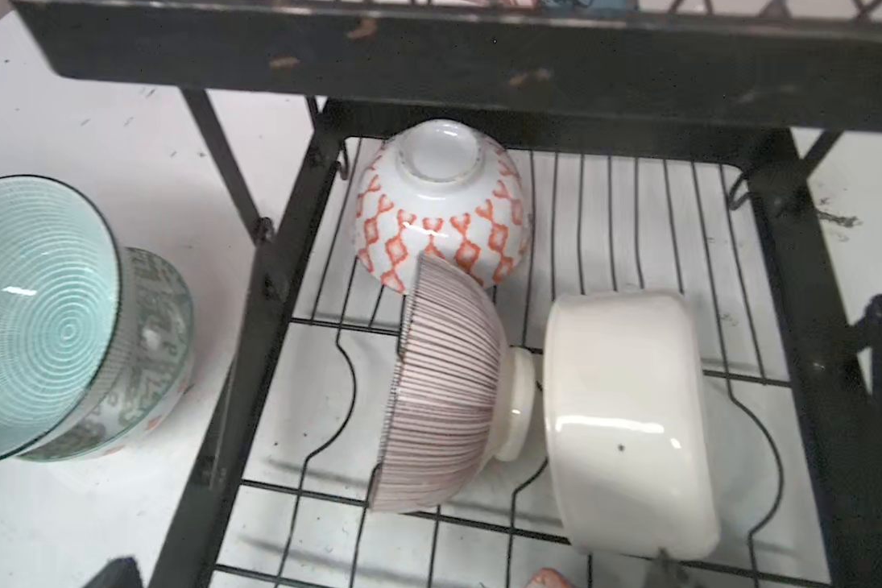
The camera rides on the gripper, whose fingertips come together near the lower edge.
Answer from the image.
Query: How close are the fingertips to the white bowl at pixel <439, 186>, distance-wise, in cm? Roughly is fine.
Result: approx. 22 cm
